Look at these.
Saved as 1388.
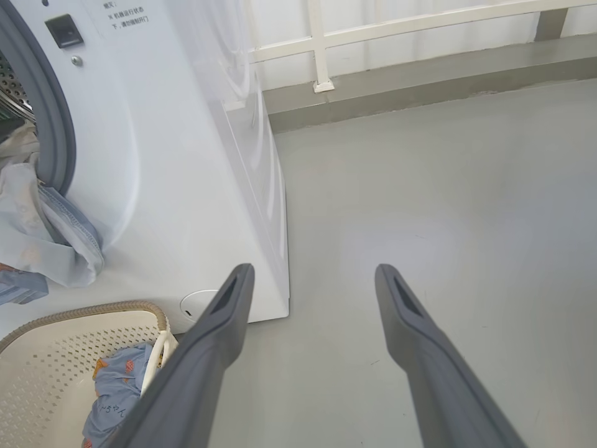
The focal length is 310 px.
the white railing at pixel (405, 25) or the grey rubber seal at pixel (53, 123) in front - The grey rubber seal
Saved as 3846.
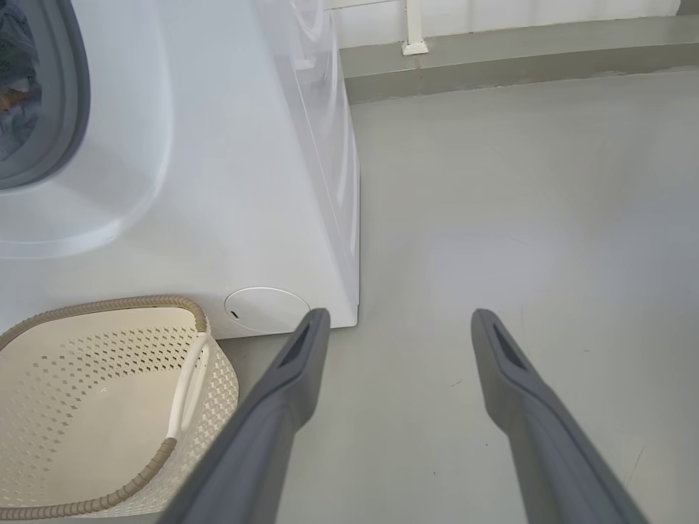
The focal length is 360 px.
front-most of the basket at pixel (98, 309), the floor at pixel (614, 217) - The basket
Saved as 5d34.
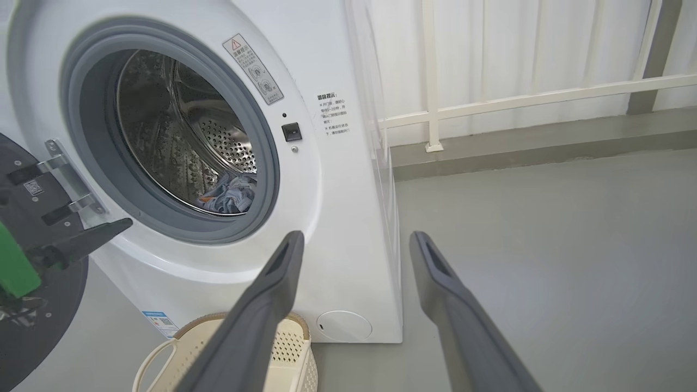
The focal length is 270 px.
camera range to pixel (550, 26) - 848 mm
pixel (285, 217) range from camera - 403 mm
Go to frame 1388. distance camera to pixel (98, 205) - 344 mm
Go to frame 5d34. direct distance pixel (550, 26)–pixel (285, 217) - 1062 mm
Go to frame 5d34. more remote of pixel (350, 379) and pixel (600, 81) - Pixel (600, 81)
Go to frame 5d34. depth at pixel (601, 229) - 644 mm
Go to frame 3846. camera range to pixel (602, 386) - 388 mm
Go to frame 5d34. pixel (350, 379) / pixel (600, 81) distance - 1233 mm
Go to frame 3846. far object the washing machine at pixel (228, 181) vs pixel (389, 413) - Pixel (389, 413)
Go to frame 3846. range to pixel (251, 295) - 430 mm
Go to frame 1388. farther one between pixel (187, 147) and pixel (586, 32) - Pixel (586, 32)
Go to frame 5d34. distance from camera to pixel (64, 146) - 391 mm
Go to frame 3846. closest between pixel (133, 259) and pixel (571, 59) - Pixel (133, 259)
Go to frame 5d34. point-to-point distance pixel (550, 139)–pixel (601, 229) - 453 mm
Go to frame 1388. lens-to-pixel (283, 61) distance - 983 mm
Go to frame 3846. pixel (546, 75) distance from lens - 847 mm
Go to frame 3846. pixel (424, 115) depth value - 851 mm
